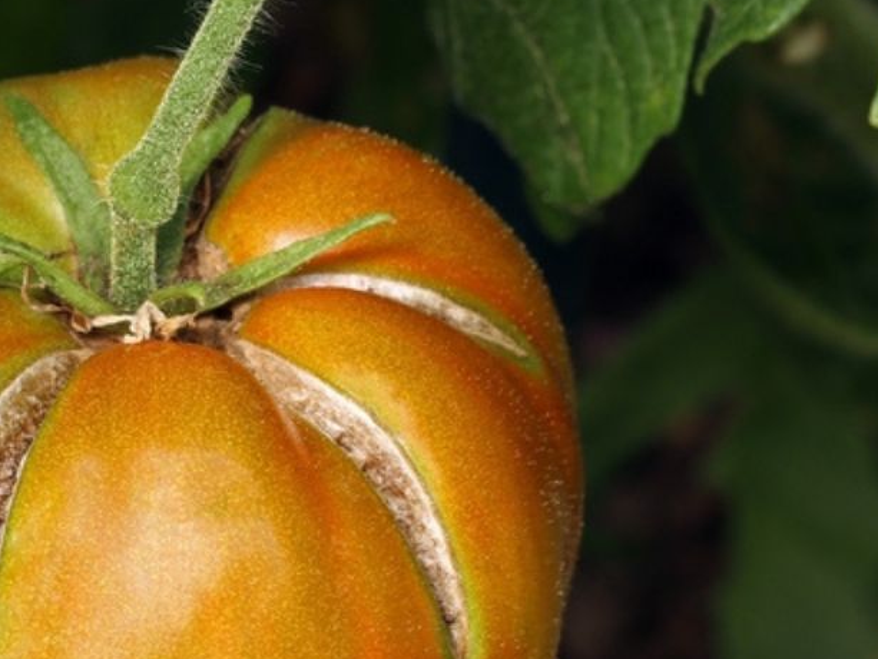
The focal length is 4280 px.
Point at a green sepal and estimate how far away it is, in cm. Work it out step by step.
Position in the image: (258, 270)
Endpoints: (165, 308), (388, 215)
Span in the image = √((388 − 165)² + (308 − 215)²) = 242 px
True span ≈ 2.1 cm
Depth = focal length × true span ÷ span in the image = 4280 × 2.1 ÷ 242 = 37.1 cm
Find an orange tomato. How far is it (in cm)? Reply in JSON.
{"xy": [119, 570], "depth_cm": 35.2}
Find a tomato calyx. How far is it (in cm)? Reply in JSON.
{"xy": [174, 254], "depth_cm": 37.9}
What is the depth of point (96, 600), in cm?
35.1
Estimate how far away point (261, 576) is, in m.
0.354
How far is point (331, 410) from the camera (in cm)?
36.6
